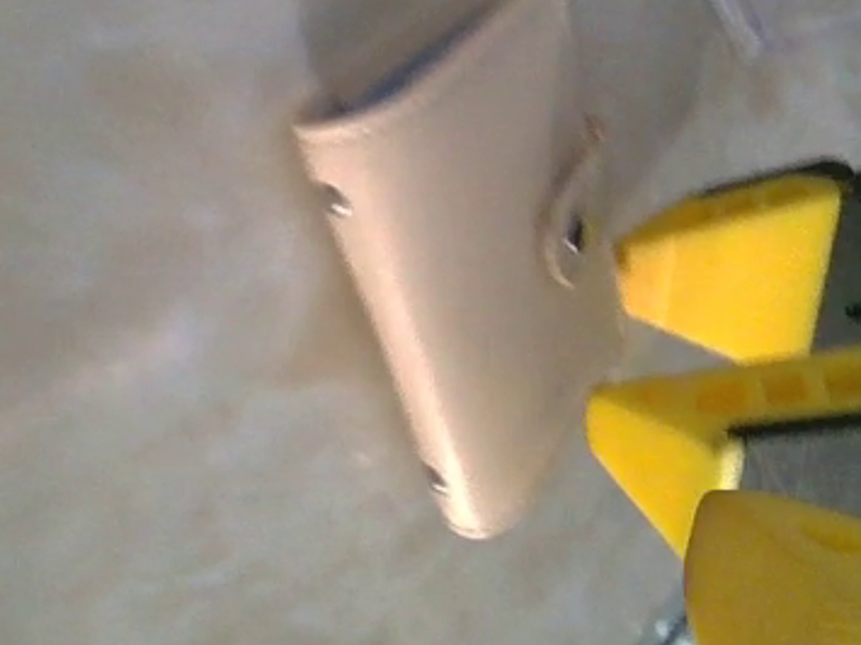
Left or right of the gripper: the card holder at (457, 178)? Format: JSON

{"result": "right"}

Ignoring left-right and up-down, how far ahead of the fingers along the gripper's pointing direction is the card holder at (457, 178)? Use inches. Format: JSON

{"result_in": 4.0}

